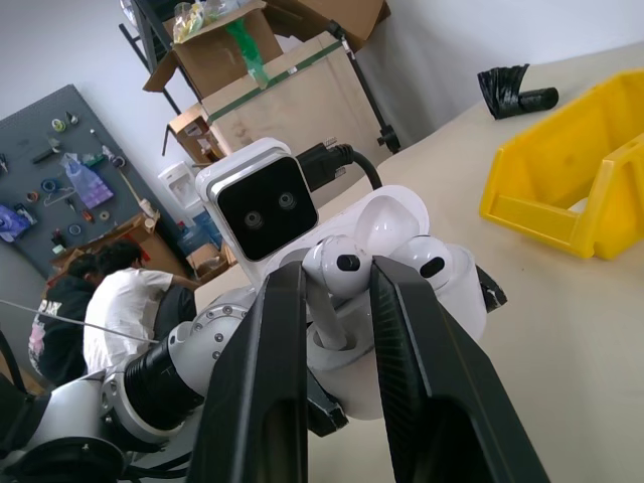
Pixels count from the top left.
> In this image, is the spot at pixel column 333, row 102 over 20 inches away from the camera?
Yes.
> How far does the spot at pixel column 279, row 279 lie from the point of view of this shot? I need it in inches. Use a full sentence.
The estimated depth of the spot at pixel column 279, row 279 from the camera is 3.3 inches.
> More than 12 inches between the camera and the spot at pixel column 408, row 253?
No.
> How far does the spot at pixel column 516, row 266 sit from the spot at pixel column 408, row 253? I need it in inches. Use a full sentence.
The spot at pixel column 408, row 253 and the spot at pixel column 516, row 266 are 8.8 inches apart.
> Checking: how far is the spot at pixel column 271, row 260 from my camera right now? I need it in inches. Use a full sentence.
From the viewpoint of this photo, the spot at pixel column 271, row 260 is 7.4 inches away.
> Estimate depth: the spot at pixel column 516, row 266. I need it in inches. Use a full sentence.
Along the camera's viewing axis, the spot at pixel column 516, row 266 is 12.9 inches out.
